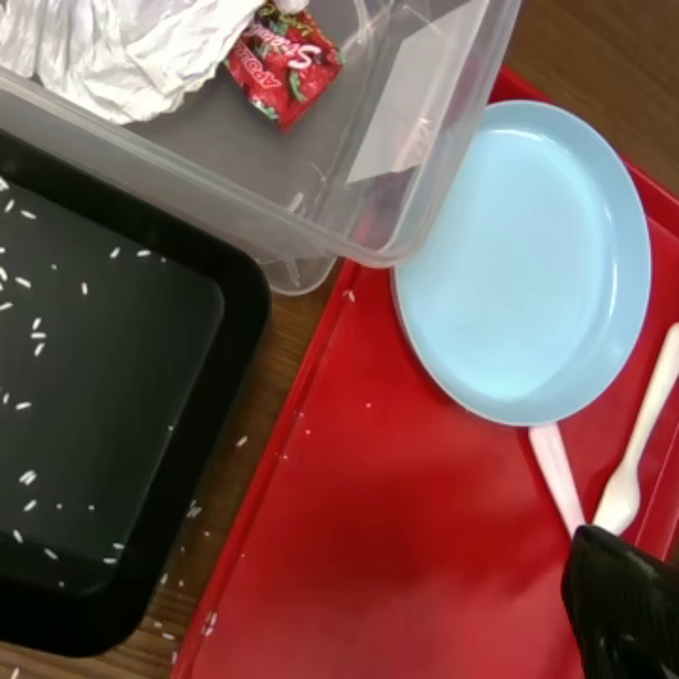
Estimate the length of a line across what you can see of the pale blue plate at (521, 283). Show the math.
Physical span ≈ 18.2 cm
Opposite edges: (461, 403), (606, 144)
Apparent span = sqrt((606 - 461)^2 + (403 - 144)^2) = 297 px
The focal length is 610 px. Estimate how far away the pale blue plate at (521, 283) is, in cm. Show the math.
Depth = focal length * physical span / apparent span = 610 * 18.2 / 297 = 37.4 cm
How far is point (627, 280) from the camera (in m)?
0.38
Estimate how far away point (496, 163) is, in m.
0.36
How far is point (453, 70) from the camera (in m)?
0.25
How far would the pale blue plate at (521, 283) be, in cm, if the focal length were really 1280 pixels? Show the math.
Depth = focal length * physical span / apparent span = 1280 * 18.2 / 297 = 78.4 cm
